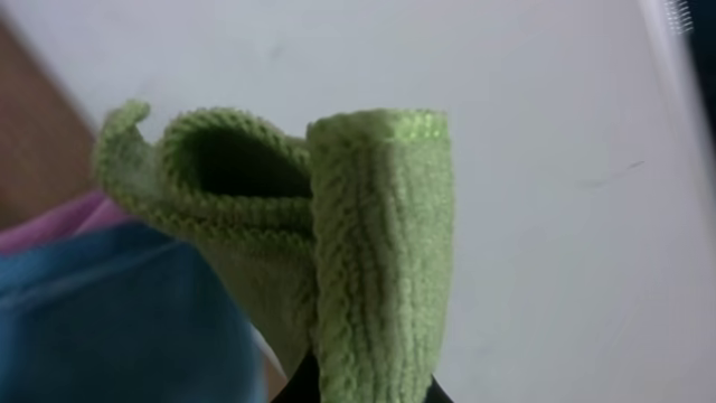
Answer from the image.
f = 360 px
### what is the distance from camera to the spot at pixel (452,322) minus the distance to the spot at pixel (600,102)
~0.062m

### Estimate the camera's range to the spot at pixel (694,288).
~0.287m

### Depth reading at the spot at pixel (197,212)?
~0.085m

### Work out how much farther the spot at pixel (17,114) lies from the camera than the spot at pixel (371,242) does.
~0.155m

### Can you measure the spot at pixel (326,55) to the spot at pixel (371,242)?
~0.225m

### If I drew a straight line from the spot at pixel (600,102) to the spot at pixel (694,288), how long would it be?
~0.173m

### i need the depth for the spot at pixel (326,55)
~0.261m

